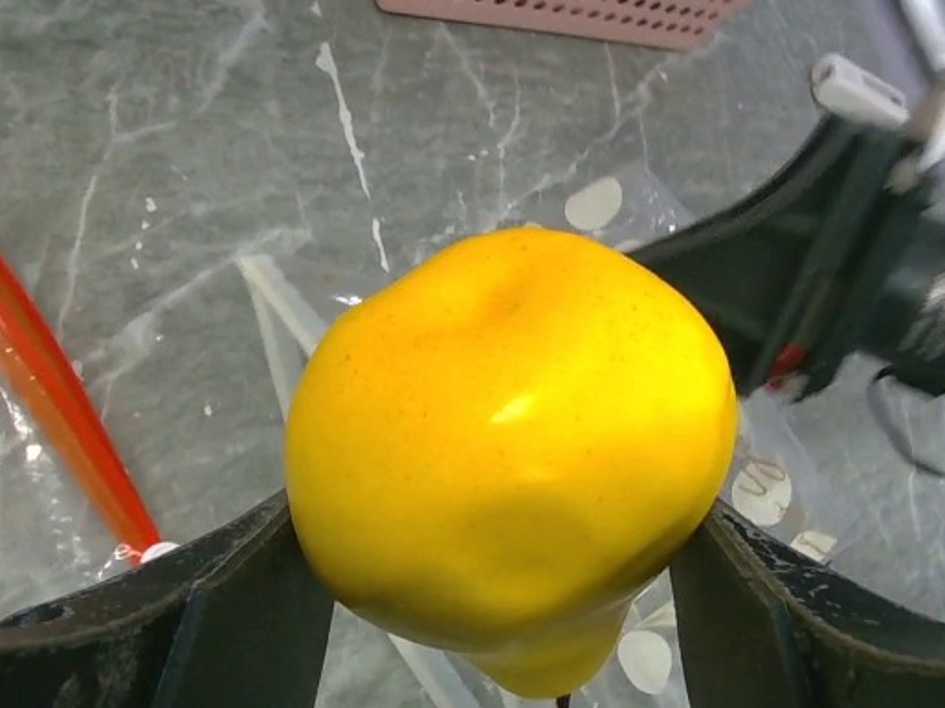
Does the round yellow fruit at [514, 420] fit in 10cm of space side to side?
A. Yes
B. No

A

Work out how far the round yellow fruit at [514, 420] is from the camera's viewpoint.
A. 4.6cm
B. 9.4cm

B

